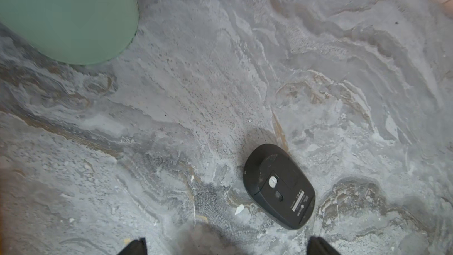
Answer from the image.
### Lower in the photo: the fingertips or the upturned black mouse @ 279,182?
The fingertips.

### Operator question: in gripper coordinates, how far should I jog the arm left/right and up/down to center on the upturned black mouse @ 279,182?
53 mm right and 34 mm down.

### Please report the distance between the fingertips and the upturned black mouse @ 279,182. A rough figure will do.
About 106 mm.

